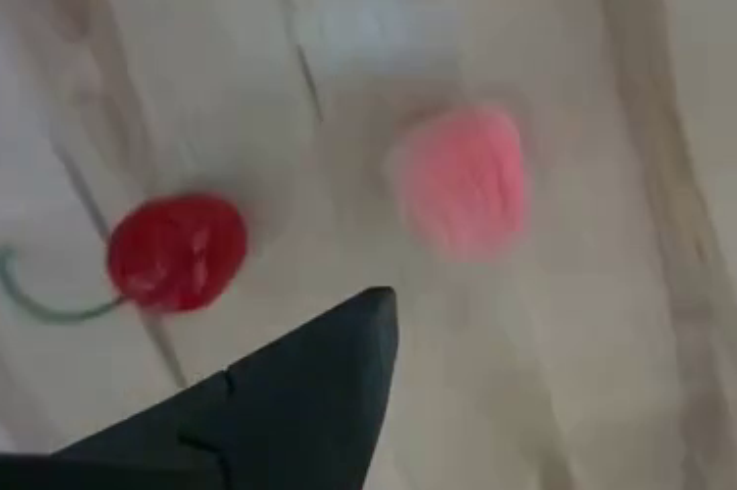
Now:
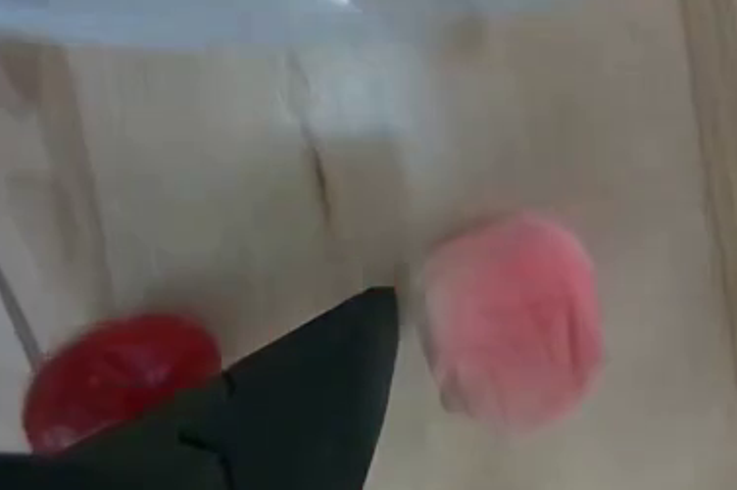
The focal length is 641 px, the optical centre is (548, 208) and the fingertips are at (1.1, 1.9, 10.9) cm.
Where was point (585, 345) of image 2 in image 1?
[511, 195]
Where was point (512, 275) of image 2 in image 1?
[460, 148]
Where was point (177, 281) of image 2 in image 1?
[207, 172]
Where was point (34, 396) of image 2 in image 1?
[111, 254]
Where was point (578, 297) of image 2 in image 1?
[506, 161]
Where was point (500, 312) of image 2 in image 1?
[449, 175]
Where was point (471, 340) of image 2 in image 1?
[427, 195]
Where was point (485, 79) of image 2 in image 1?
out of view
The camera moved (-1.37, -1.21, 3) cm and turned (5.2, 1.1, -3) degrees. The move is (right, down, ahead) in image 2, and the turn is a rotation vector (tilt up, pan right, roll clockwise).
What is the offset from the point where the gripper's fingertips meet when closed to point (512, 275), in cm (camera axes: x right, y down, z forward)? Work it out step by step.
Same point in image 1: (460, 148)
Lens distortion: small
Corrected for the turn = (460, 148) rotated by (-5.2, -1.1, 3) degrees = (450, 201)
Shift in y = 201 - 275 = -74 px
Pixels from centre = 201 - 208 = -7 px
Depth = (focal length * move down - pixels from centre * move ahead) / shift = (641 * (-1.21) - (-7) * 3) / (-74) = (-775.61 - (-21)) / (-74) = -754.61 / (-74) = 10.2 cm
Right of the camera = (x - centre x) * depth / focal length = (512 - 548) * 10.2 / 641 = -0.6 cm
Down from the camera = (y - centre y) * depth / focal length = (275 - 208) * 10.2 / 641 = 1.1 cm
Offset = (right, down, depth) - fingertips = (-0.6, 1.1, 10.2) - (1.1, 1.9, 10.9) = (-1.7, -0.8, -0.7) cm
Would closing now pinch that exact spot? yes
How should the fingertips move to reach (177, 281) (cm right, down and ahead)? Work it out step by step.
Same point in image 1: (207, 172)
Lens distortion: small
Corrected for the turn = (207, 172) rotated by (-5.2, -1.1, 3) degrees = (193, 212)
Shift in y = 212 - 281 = -69 px
Pixels from centre = 212 - 208 = 4 px
Depth = (focal length * move down - pixels from centre * move ahead) / shift = (641 * (-1.21) - 4 * 3) / (-69) = (-775.61 - 12) / (-69) = -787.61 / (-69) = 11.4 cm
Right of the camera = (x - centre x) * depth / focal length = (177 - 548) * 11.4 / 641 = -6.6 cm
Down from the camera = (y - centre y) * depth / focal length = (281 - 208) * 11.4 / 641 = 1.3 cm
Offset = (right, down, depth) - fingertips = (-6.6, 1.3, 11.4) - (1.1, 1.9, 10.9) = (-7.7, -0.6, 0.5) cm
Would closing now pinch that exact spot? no
